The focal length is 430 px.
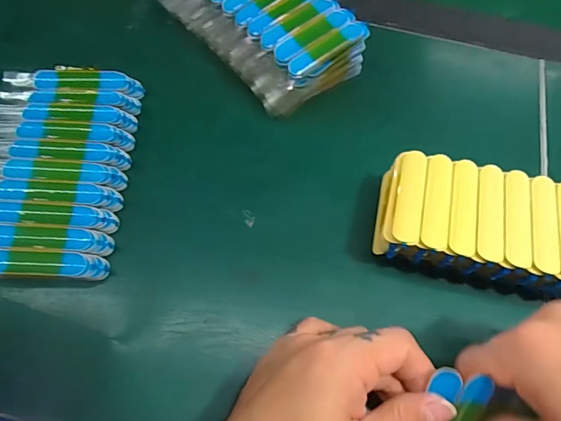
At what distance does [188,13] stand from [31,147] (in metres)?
0.154

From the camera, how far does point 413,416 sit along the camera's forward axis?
0.184 meters

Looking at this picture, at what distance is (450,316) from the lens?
25.5 cm

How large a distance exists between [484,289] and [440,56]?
8.18 inches

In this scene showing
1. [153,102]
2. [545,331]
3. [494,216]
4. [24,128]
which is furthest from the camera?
[153,102]

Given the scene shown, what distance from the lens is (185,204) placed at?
0.953 feet

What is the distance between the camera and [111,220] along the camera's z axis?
278 mm

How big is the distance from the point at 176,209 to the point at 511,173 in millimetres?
212

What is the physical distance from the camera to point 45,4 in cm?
36.6

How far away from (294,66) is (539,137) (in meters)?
0.193

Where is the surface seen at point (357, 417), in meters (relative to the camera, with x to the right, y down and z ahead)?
(0.034, 0.092, 0.182)

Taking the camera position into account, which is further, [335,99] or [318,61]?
[335,99]

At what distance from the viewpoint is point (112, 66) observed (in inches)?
13.43

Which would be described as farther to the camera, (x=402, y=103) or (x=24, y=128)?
(x=402, y=103)

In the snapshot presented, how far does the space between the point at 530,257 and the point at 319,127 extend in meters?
0.170

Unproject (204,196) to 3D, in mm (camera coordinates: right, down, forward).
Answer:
(-51, -9, 293)

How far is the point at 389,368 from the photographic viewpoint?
18.5 cm

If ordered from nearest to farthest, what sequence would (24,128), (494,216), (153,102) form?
(494,216)
(24,128)
(153,102)

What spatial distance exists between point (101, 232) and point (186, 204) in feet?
0.183

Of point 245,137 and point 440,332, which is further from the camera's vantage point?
point 245,137

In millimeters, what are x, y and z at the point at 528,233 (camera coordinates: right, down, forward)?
(140, 14, 234)

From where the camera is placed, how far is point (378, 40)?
14.54 inches

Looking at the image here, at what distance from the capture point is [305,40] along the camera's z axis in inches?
12.03
